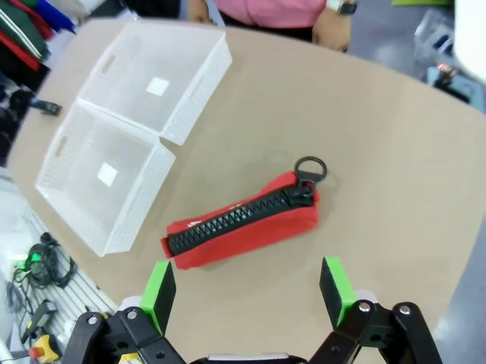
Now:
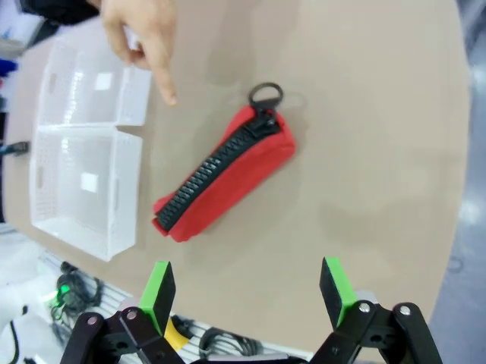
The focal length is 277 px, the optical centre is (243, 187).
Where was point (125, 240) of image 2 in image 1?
[123, 244]
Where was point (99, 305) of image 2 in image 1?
[63, 288]
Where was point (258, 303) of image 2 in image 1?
[227, 349]
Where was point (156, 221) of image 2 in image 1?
[165, 241]
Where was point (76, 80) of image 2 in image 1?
[131, 72]
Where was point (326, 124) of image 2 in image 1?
[350, 212]
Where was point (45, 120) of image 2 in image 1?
[87, 95]
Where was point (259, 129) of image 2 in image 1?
[296, 197]
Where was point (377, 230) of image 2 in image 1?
hidden
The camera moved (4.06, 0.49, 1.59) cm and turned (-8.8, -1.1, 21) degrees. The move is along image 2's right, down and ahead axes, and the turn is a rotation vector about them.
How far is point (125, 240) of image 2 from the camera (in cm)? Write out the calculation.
Match in image 1: (123, 244)
Lens distortion: too large to triangulate
Depth by eye ~ 44.1 cm
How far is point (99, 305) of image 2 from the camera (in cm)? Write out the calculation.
Match in image 1: (63, 288)
Lens distortion: too large to triangulate
Depth by eye ~ 71.6 cm
